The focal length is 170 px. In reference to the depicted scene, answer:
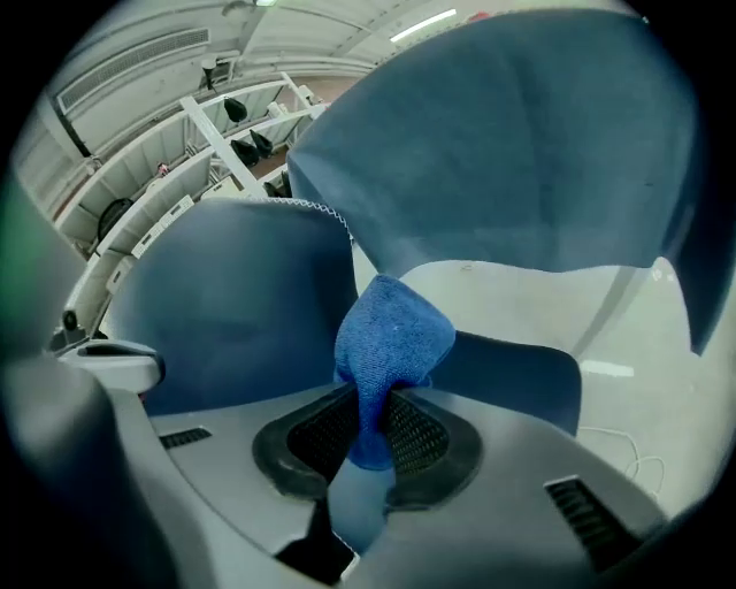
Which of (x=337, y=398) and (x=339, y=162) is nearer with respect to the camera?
(x=337, y=398)

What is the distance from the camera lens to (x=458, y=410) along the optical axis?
62 millimetres

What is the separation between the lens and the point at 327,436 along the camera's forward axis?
0.225ft

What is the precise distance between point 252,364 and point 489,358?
1.125ft

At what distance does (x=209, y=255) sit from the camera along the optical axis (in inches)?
7.77

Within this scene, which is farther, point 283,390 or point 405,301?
point 283,390

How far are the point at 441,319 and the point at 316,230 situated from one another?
0.225 metres

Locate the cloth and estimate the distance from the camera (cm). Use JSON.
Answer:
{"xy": [390, 335], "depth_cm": 10.6}

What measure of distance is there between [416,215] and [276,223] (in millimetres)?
216

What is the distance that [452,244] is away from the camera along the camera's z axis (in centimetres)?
26.5

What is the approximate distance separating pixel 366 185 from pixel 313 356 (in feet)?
0.969

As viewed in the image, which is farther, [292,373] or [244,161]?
[244,161]

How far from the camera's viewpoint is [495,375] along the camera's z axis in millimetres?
187

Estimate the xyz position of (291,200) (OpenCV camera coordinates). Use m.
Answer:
(-0.118, -0.144, 0.229)

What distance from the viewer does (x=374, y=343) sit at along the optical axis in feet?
0.341

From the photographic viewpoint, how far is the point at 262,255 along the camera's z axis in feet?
0.763

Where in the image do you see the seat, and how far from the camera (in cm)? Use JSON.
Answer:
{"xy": [506, 374], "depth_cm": 18.0}

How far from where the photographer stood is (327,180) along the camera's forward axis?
0.840ft

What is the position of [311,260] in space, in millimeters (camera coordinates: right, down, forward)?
(-95, -58, 268)
